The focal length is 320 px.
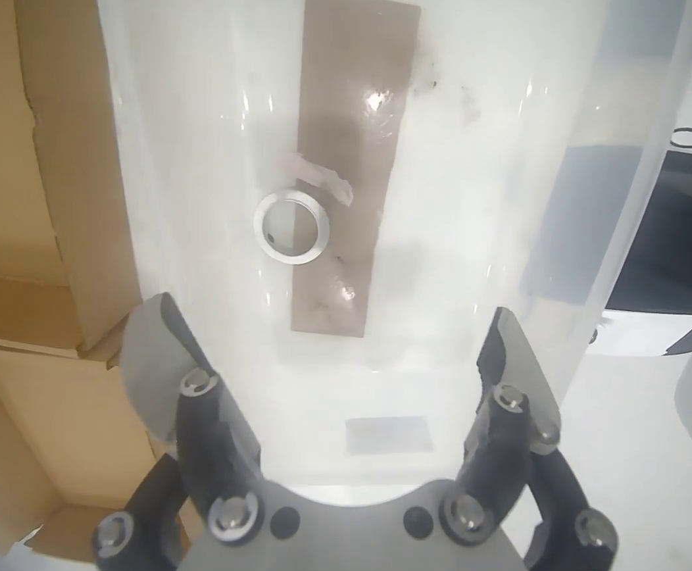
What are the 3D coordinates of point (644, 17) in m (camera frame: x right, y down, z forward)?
(0.167, -0.152, 0.157)

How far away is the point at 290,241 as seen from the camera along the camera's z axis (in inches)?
8.90

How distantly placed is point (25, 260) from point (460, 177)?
32.3 cm

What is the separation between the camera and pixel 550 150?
0.637 ft

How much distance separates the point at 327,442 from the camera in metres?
0.22

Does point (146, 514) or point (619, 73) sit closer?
point (146, 514)

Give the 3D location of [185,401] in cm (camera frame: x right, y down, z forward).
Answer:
(-4.1, 3.0, 7.9)

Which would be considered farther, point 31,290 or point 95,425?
point 95,425

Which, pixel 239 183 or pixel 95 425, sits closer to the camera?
pixel 239 183

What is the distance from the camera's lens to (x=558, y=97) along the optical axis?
182 millimetres

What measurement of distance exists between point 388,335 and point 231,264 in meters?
0.14

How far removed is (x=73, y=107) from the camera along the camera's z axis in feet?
0.54

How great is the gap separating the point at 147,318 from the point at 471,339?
23.5 cm

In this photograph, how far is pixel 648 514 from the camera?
4.542 feet

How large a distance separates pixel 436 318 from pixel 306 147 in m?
0.16

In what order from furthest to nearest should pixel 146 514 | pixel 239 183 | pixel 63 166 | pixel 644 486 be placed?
pixel 644 486 → pixel 239 183 → pixel 63 166 → pixel 146 514

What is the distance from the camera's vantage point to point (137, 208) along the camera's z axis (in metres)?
0.22

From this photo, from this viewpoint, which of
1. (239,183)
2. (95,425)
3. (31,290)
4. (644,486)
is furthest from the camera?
(644,486)

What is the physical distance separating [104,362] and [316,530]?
0.665 feet

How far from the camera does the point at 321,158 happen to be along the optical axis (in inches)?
8.02

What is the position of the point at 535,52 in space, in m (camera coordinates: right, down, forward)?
(0.107, -0.133, 0.174)

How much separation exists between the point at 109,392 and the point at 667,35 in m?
0.47

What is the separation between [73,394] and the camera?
299mm
